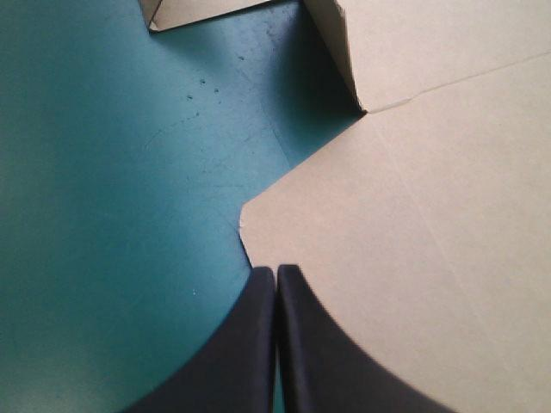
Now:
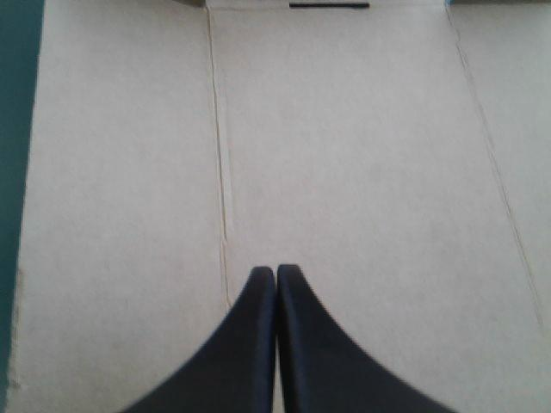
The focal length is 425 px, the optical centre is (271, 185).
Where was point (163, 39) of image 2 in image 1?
out of view
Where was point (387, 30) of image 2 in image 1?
out of view
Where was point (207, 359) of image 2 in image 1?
on the gripper
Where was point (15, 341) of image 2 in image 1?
out of view
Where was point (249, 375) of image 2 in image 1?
on the gripper
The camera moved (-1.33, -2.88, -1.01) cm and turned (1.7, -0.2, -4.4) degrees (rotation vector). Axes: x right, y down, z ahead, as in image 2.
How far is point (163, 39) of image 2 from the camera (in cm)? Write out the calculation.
Same point in image 1: out of view, so can't triangulate
Depth: about 30.0 cm
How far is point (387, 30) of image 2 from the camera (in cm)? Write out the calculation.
Same point in image 1: out of view, so can't triangulate
Depth: about 32.2 cm
